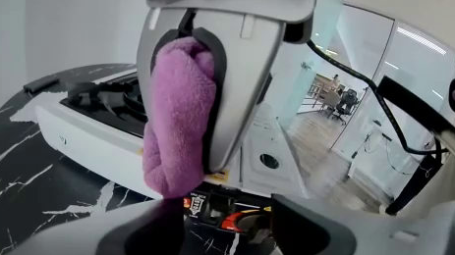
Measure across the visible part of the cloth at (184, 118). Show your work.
Actual span ≈ 3.4 cm
Edge pixels: (149, 114), (208, 121)
Span in pixels = √((208 − 149)² + (121 − 114)²) = 59 px
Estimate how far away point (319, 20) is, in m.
1.501
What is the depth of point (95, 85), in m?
0.136
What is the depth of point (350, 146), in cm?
184.5
